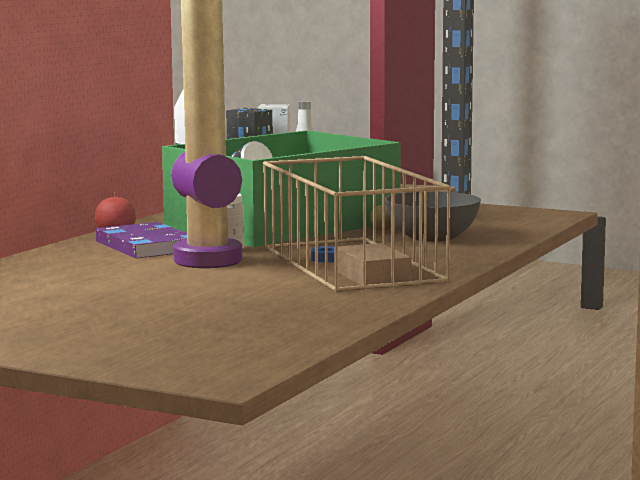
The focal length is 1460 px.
> Now find how far the box at pixel [373, 264] is from the book at pixel [141, 239].
A: 0.81 m
B: 0.52 m
B
> What's the distance from my viewpoint to the bowl at pixel [457, 213]?
A: 2.84 m
B: 5.30 m
C: 0.81 m
D: 1.52 m
A
> Estimate depth: the box at pixel [373, 264].
A: 4.39 m
B: 2.50 m
C: 1.43 m
B
> Next: pixel [336, 147] or the book at pixel [141, 239], which is closer to the camera?
A: the book at pixel [141, 239]
B: pixel [336, 147]
A
